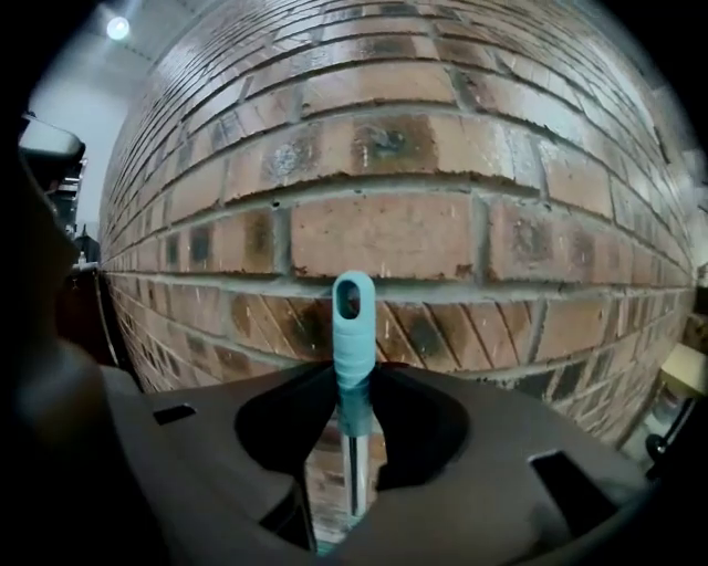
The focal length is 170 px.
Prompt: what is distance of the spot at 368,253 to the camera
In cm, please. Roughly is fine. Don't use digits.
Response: nine centimetres

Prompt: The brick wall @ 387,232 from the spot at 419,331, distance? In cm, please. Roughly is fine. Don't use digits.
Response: six centimetres

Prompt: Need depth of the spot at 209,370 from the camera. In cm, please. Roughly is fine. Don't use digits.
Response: fifteen centimetres

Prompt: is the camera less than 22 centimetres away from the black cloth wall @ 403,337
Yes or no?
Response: no black cloth wall in this image

